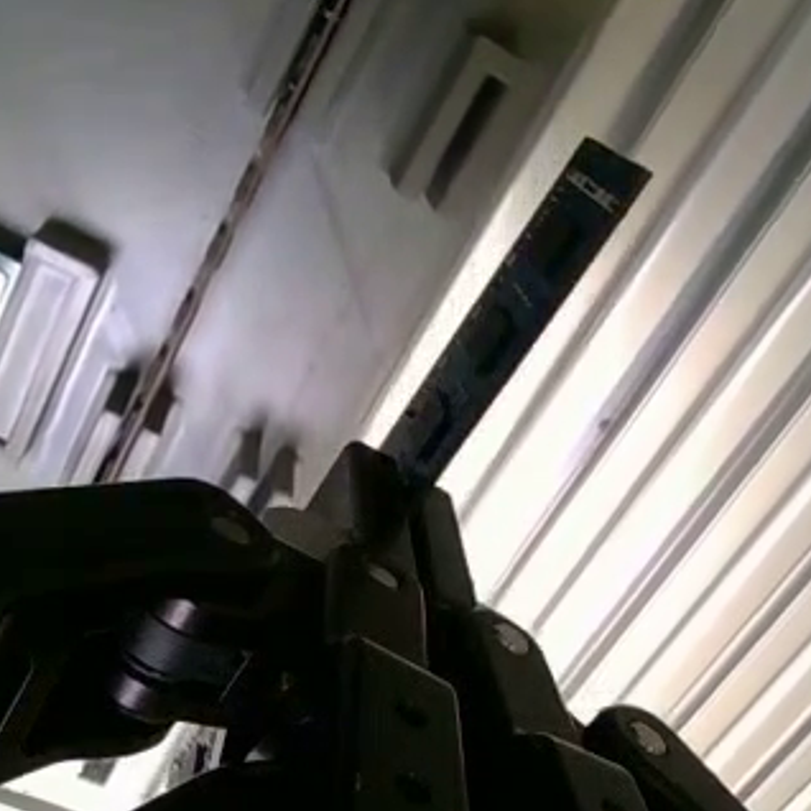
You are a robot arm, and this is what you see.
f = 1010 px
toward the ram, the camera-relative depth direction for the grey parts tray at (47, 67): closer
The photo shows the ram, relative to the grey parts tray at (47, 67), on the right.
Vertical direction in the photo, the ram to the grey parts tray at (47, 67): up.
